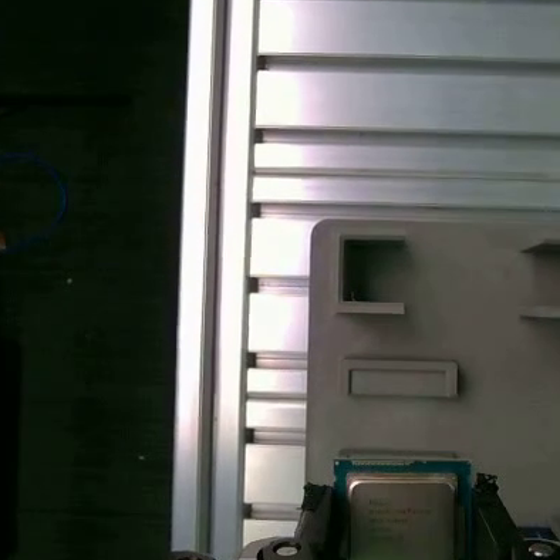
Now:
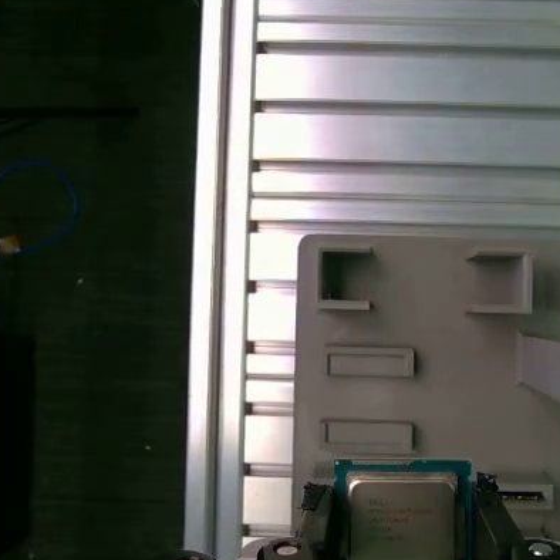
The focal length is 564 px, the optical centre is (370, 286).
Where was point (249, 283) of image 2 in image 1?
[250, 280]
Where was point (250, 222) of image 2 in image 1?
[252, 205]
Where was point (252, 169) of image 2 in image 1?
[254, 140]
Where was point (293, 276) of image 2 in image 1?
[304, 271]
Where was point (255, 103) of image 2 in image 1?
[258, 58]
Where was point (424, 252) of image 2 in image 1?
[467, 241]
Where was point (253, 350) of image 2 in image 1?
[255, 363]
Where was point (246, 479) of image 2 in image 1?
[247, 521]
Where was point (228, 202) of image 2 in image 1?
[224, 180]
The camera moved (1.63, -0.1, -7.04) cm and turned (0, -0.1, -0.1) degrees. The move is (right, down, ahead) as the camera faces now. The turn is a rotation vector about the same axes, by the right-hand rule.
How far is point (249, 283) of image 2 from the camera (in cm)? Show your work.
In image 1: (250, 280)
Lens distortion: small
With the camera's turn undone = (250, 280) rotated by (0, 0.1, 0.1) degrees = (251, 280)
Parallax in y = 280 - 283 = -3 px, too small to triangulate
Depth by eye ≈ 37.1 cm
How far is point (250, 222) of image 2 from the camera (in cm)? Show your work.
In image 1: (252, 205)
Lens distortion: small
With the camera's turn undone = (252, 205) rotated by (0, 0.1, 0.1) degrees = (253, 205)
Parallax in y = 205 - 222 = -17 px
Pixels from centre = 205 - 286 = -81 px
Depth = (focal length · move down - pixels from centre · move ahead) / parallax = (564 · (-0.1) - (-81) · (-7.04)) / (-17) = (-56.4 - 570.24) / (-17) = -626.64 / (-17) = 36.9 cm
